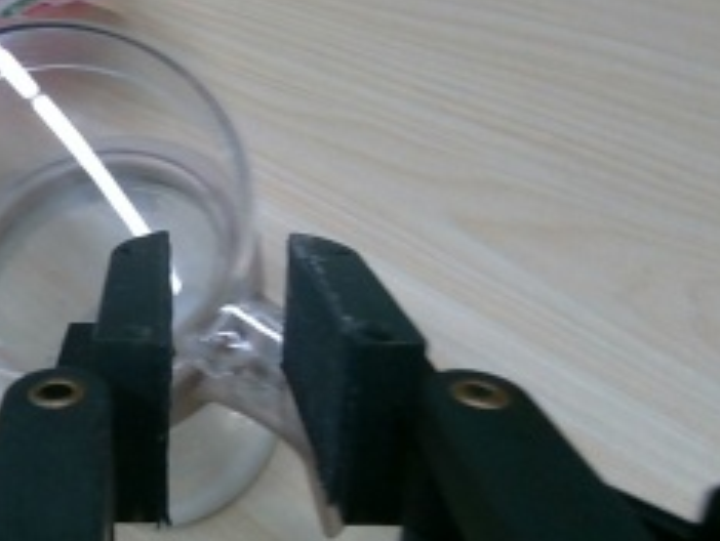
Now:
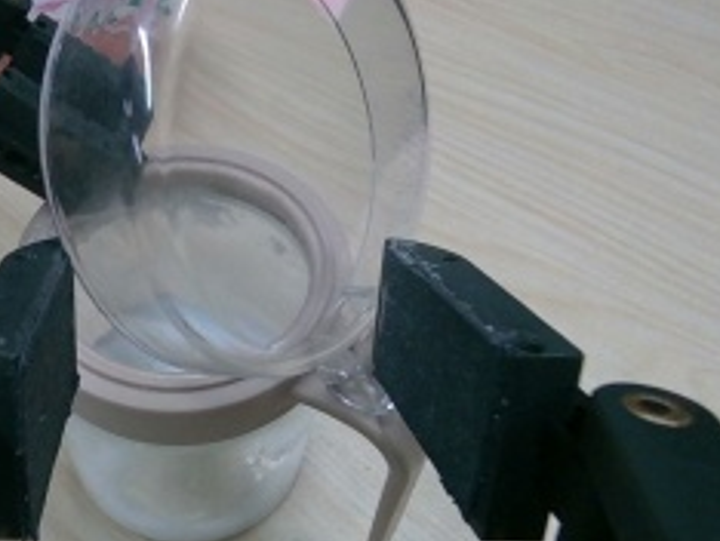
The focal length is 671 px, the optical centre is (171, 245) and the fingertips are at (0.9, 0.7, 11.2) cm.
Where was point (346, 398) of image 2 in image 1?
[238, 387]
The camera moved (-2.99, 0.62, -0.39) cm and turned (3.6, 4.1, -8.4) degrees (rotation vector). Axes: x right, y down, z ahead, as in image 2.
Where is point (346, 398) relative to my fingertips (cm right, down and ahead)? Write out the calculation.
Same point in image 1: (238, 387)
Lens distortion: small
Corrected for the turn = (238, 387) rotated by (-3.6, -4.1, 8.4) degrees = (166, 436)
Parallax in x = 166 - 346 = -180 px
Pixels from centre = 166 - 171 = -5 px
Depth = (focal length × move right - pixels from centre × move ahead) / parallax = (671 × (-2.99) - (-5) × (-0.39)) / (-180) = (-2006.29 - 1.95) / (-180) = -2008.24 / (-180) = 11.2 cm
Right of the camera = (x - centre x) × depth / focal length = (346 - 171) × 11.2 / 671 = 2.9 cm
Down from the camera = (y - centre y) × depth / focal length = (398 - 245) × 11.2 / 671 = 2.6 cm
Offset = (right, down, depth) - fingertips = (2.9, 2.6, 11.2) - (0.9, 0.7, 11.2) = (2.0, 1.9, 0.0) cm
If I closed now, would that point be between the fingertips? maybe
